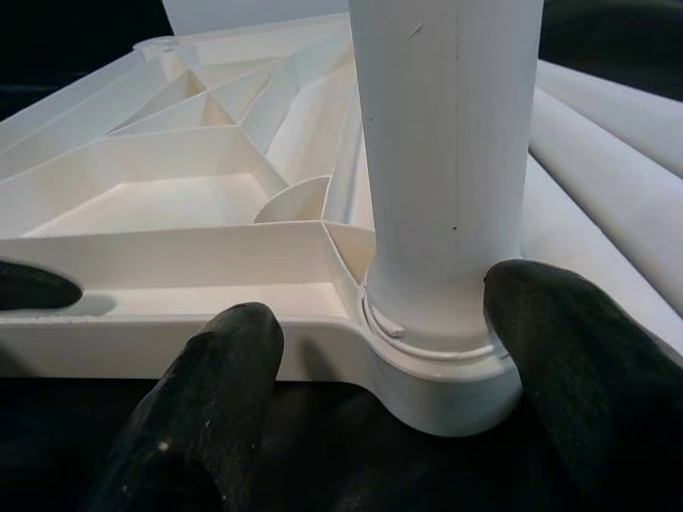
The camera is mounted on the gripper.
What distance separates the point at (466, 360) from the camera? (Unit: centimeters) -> 10.7 centimeters
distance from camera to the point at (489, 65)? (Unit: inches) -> 3.0 inches
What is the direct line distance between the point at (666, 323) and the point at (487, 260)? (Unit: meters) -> 0.058 meters
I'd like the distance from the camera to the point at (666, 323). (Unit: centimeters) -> 11.6 centimeters
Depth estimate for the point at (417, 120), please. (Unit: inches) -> 3.2 inches
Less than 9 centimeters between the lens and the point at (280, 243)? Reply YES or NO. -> NO
